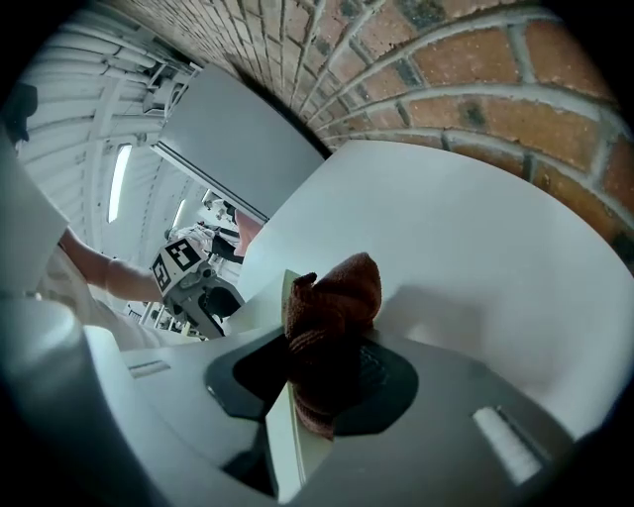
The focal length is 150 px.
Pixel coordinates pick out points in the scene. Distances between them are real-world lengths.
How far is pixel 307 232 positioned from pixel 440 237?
236 millimetres

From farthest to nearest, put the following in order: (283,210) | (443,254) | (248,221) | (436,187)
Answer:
(248,221) → (283,210) → (436,187) → (443,254)

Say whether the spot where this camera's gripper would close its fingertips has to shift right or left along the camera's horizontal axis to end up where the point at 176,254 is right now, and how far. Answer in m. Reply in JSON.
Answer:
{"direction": "left", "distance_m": 0.221}

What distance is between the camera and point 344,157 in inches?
15.03

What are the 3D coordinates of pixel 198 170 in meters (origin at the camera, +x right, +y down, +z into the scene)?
(-0.643, -0.444, 0.642)

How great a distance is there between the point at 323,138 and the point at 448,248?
2.711 feet

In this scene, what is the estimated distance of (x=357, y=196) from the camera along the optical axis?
24.5 cm

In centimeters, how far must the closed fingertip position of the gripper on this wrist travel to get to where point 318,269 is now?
12.0

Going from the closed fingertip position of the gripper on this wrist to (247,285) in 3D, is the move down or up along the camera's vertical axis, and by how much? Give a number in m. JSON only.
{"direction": "down", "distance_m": 0.052}

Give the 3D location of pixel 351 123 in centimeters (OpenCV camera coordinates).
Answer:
(10.1, -35.6, 33.5)

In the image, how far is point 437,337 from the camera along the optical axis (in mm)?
83

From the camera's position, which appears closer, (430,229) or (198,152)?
(430,229)

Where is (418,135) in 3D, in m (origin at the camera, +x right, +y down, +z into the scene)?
(0.171, -0.191, 0.179)

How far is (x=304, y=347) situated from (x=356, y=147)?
1.540ft

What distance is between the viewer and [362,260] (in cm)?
10.9

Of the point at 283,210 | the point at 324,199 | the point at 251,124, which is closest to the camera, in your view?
the point at 324,199

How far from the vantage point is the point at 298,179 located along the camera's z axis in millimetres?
813

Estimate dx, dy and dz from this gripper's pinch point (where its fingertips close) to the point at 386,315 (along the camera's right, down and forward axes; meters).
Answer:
(0.072, 0.005, 0.015)

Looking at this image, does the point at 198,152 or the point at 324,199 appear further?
the point at 198,152

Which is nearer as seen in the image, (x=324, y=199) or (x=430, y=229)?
(x=430, y=229)

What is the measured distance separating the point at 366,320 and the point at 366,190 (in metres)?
0.212

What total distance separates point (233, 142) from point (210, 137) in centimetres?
13.0

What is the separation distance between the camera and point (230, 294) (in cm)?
27.2

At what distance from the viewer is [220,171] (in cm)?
68.3

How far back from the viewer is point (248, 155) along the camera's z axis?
0.675 meters

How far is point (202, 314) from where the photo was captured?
198 millimetres

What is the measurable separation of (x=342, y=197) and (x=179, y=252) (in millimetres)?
311
